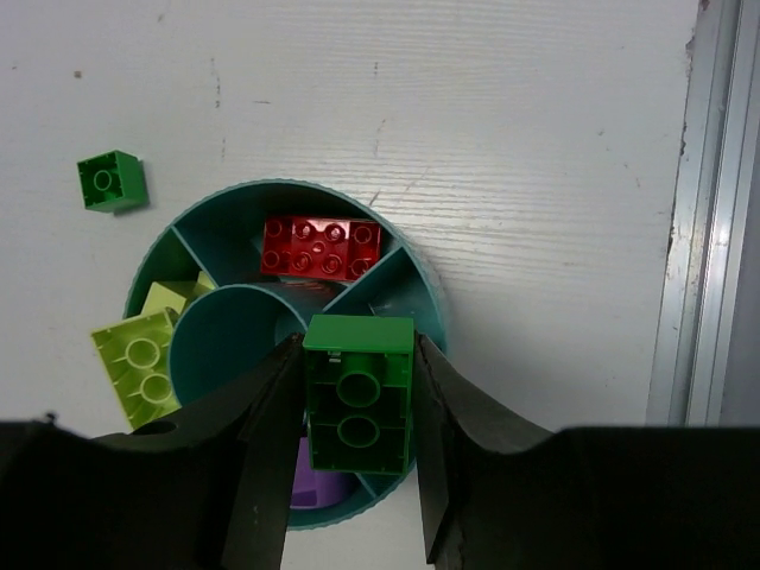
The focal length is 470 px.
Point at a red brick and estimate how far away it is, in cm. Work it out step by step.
Position in the image: (322, 248)
Opposite edges: (263, 244), (380, 253)
Apparent size = √((380 − 263)² + (253 − 244)²) = 117 px
Actual size ≈ 6.4 cm
Depth = focal length × actual size ÷ apparent size = 470 × 6.4 ÷ 117 = 25.7 cm
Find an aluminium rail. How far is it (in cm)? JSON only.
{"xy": [713, 238], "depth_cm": 25.4}
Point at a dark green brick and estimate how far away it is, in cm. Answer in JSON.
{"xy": [359, 397], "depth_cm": 13.9}
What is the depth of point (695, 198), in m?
0.250
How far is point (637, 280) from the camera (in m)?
0.252
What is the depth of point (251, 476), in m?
0.079
